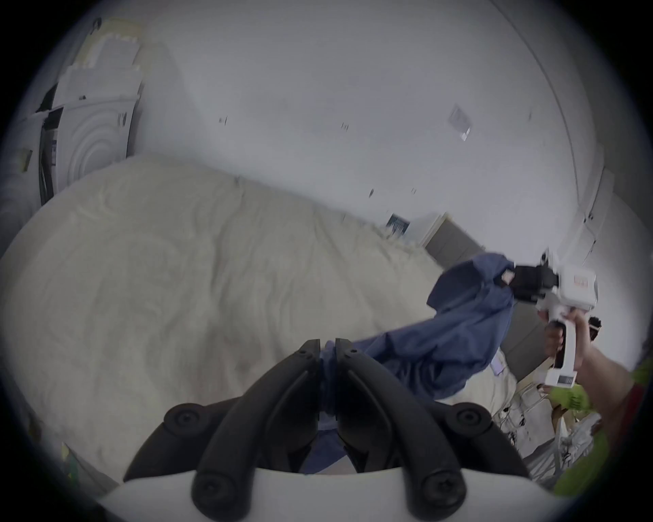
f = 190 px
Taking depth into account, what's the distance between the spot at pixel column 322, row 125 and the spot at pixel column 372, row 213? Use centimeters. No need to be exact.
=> 64
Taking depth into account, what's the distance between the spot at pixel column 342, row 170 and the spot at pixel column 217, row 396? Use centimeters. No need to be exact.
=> 114
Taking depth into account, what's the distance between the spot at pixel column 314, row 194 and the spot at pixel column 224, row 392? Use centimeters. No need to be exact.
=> 108
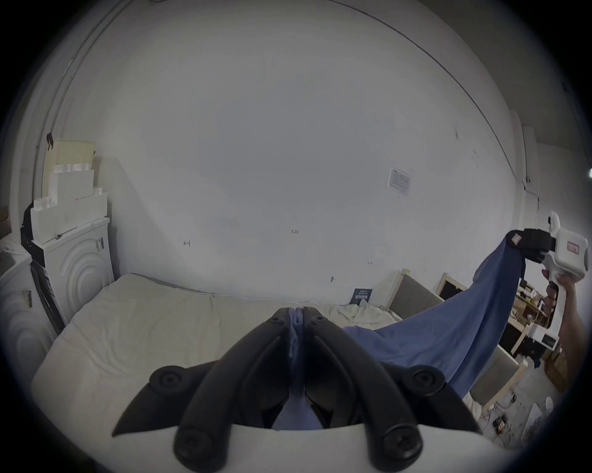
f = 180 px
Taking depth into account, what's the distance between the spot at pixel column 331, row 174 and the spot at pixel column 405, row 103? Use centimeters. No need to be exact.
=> 93
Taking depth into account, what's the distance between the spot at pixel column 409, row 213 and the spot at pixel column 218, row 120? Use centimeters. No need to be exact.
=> 145
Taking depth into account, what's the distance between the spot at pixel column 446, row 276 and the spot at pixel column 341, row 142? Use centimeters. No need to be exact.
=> 179
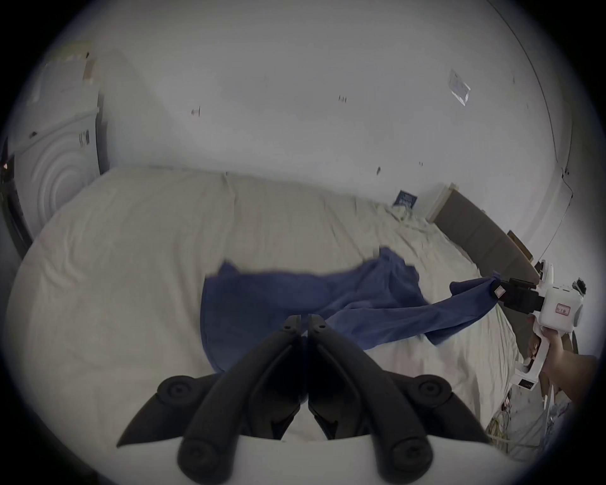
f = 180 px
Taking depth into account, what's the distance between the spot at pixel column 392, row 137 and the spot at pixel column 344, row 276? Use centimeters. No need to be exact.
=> 83
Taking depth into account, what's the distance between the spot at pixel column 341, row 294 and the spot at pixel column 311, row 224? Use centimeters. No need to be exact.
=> 26
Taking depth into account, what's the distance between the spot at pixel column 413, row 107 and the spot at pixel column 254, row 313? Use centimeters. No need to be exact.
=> 114
